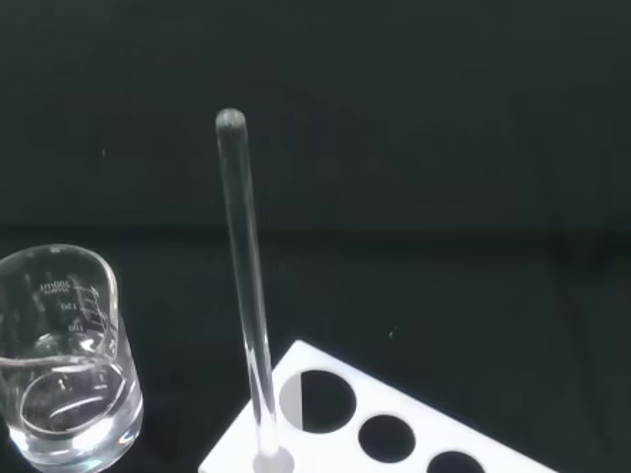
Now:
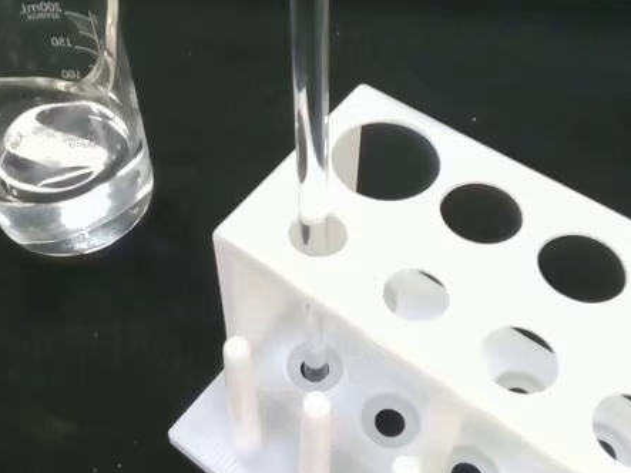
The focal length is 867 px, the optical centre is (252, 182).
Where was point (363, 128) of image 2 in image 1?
[302, 374]
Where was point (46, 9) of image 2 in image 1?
[58, 285]
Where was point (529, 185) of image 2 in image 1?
[419, 415]
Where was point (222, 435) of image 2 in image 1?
out of view
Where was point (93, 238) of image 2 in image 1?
[98, 461]
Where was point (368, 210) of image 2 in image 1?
[308, 442]
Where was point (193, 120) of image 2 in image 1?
[171, 350]
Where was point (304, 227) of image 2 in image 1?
[263, 459]
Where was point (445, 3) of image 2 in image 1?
[363, 236]
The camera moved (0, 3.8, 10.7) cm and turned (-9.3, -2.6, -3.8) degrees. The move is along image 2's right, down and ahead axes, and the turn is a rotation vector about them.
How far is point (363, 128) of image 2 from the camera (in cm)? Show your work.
Match in image 1: (302, 374)
Lens distortion: small
With the camera's turn undone = (302, 374) rotated by (9.3, 2.6, 3.8) degrees = (332, 235)
Disparity in y = 235 - 128 = 107 px
Pixels from centre = 235 - 182 = 53 px
Depth = (focal length * move down - pixels from centre * move ahead) / disparity = (867 * 3.8 - 53 * 10.7) / 107 = (3294.6 - 567.1) / 107 = 2727.5 / 107 = 25.5 cm
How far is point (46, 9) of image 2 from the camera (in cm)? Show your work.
Match in image 1: (58, 285)
Lens distortion: small
With the camera's turn undone = (58, 285) rotated by (9.3, 2.6, 3.8) degrees = (98, 132)
Disparity in y = 132 - 9 = 123 px
Pixels from centre = 132 - 182 = -50 px
Depth = (focal length * move down - pixels from centre * move ahead) / disparity = (867 * 3.8 - (-50) * 10.7) / 123 = (3294.6 - (-535)) / 123 = 3829.6 / 123 = 31.1 cm
